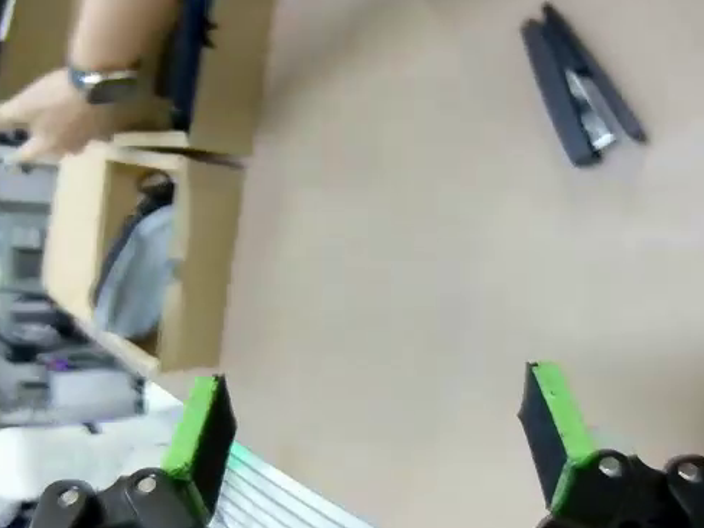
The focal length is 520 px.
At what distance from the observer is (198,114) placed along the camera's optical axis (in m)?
0.518

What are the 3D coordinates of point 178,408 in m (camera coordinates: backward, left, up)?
(-0.909, 0.319, -0.269)

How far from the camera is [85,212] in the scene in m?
0.676

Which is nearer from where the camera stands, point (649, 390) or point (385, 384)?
point (649, 390)

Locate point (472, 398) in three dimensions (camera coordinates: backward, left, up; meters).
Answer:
(-0.410, -0.098, -0.110)

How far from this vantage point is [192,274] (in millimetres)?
560

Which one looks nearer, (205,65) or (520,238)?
(520,238)

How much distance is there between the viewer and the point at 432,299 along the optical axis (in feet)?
1.435

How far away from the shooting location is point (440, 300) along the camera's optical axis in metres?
0.432

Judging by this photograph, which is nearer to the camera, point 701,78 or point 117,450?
point 701,78

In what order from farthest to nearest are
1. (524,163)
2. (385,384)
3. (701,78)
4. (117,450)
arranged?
(117,450), (385,384), (524,163), (701,78)

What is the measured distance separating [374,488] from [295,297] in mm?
208

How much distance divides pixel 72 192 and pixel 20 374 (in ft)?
6.673

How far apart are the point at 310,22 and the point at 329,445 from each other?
1.456 ft

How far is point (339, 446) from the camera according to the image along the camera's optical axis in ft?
1.638

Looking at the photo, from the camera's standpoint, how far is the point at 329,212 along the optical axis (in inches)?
20.04

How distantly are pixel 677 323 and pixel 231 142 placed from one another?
46.7 cm

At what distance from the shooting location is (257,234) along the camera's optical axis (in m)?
0.576

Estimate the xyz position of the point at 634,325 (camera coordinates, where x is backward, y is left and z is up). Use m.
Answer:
(-0.331, -0.198, -0.044)

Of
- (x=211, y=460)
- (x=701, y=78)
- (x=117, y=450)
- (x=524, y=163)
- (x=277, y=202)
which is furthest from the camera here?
(x=117, y=450)

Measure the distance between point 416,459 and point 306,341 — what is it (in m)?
0.163

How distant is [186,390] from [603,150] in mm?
576

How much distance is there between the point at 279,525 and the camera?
0.752 m
